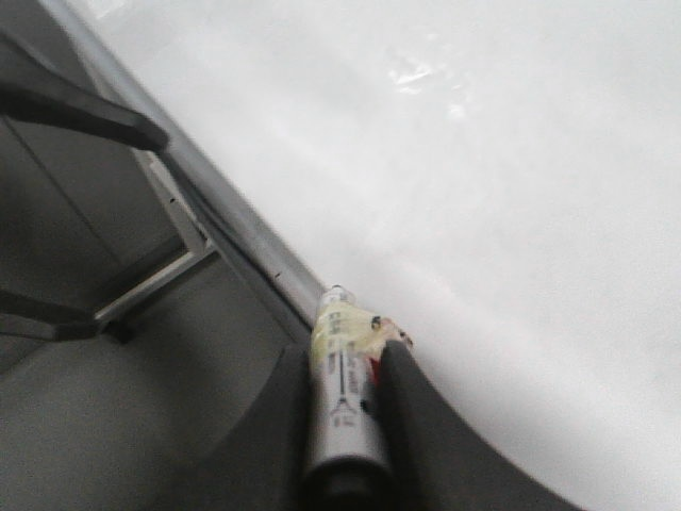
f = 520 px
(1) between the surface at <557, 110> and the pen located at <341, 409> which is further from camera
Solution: My answer is the surface at <557, 110>.
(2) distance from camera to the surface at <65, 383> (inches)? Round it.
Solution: About 47 inches.
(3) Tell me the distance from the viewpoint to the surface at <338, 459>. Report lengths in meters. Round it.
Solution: I'd say 0.08 meters.
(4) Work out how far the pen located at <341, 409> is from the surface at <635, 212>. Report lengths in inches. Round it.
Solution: Close to 6 inches.
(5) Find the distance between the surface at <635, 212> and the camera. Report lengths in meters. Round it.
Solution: 0.20 meters, roughly.
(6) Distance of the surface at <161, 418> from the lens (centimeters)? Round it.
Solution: Its depth is about 114 centimeters.
